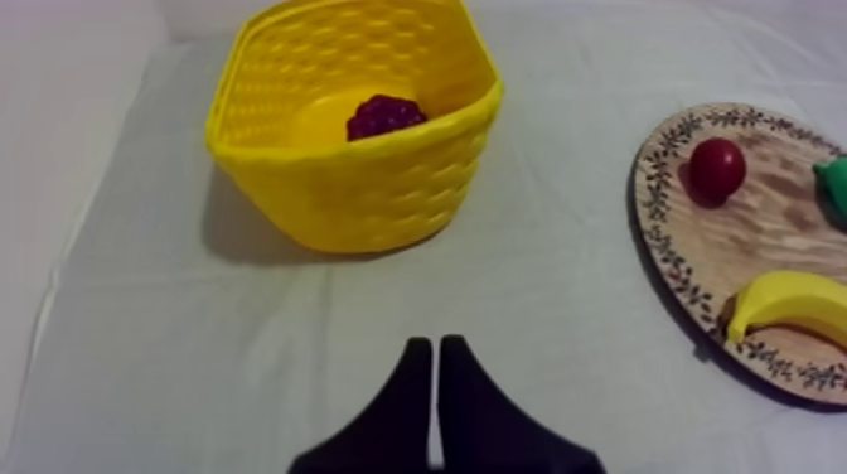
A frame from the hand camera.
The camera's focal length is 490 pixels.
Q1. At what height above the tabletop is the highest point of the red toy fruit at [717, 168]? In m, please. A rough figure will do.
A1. Around 0.05 m.

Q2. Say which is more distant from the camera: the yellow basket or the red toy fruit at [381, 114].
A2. The yellow basket.

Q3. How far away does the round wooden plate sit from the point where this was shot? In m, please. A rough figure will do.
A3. Around 0.32 m.

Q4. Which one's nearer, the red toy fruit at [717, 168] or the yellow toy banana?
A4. The yellow toy banana.

